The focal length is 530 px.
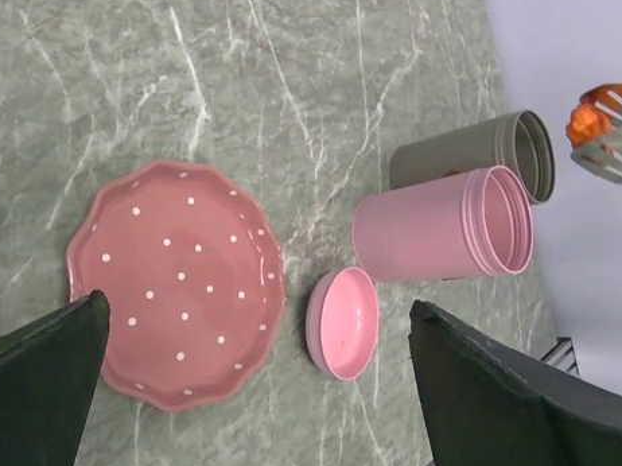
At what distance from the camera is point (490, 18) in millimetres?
927

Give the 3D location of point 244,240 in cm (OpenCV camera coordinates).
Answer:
(-6.0, 0.7, 47.2)

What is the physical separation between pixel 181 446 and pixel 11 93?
0.295 m

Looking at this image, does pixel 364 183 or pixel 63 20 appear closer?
pixel 63 20

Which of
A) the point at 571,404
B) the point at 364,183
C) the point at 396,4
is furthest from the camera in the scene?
the point at 396,4

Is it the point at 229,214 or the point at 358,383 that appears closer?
the point at 229,214

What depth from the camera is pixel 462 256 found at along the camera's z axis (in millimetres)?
505

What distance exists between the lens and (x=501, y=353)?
0.340 ft

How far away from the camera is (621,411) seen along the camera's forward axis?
0.075 m

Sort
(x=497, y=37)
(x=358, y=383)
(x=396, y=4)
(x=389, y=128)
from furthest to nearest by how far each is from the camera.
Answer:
(x=497, y=37)
(x=396, y=4)
(x=389, y=128)
(x=358, y=383)

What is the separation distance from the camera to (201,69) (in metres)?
0.476

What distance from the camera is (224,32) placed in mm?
501

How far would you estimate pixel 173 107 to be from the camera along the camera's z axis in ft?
1.474

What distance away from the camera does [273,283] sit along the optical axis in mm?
478

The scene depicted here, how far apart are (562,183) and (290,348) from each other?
659 millimetres

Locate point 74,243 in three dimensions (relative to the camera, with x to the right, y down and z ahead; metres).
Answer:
(-0.164, 0.007, 0.355)

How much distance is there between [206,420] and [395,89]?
0.468 meters

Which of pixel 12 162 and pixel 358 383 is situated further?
pixel 358 383

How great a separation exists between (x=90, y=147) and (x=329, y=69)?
1.000ft

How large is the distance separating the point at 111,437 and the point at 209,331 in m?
0.110

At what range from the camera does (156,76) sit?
0.443 meters

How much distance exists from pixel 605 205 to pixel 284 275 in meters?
0.650

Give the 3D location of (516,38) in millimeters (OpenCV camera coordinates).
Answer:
(356, -338, 944)
